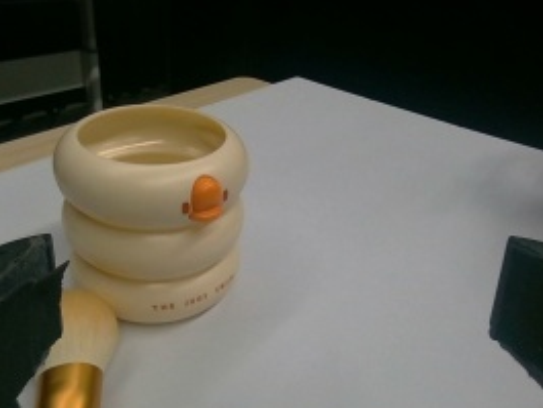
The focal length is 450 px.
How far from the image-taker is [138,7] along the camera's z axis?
2.281 metres

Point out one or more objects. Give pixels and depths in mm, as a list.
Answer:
- holder (150,212): 201 mm
- brush (70,380): 186 mm

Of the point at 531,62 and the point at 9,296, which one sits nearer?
the point at 9,296

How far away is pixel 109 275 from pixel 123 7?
7.665 ft

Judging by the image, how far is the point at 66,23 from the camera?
174.8 centimetres

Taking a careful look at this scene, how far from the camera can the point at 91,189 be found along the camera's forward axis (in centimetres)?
20.0

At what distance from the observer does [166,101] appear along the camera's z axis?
62.9cm

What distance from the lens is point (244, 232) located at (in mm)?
340

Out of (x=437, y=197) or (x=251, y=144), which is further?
(x=251, y=144)

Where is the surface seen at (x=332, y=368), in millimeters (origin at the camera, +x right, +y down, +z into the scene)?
(33, 90, 244)

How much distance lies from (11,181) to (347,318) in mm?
291

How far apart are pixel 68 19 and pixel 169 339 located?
1875 mm

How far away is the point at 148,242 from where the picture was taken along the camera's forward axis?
0.213 meters

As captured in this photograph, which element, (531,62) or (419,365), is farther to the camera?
(531,62)

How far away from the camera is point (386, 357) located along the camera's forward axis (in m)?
0.255

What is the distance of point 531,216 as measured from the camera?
419mm

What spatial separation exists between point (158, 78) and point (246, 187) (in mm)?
2421

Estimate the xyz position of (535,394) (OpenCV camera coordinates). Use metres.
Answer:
(0.144, 0.104, 0.249)
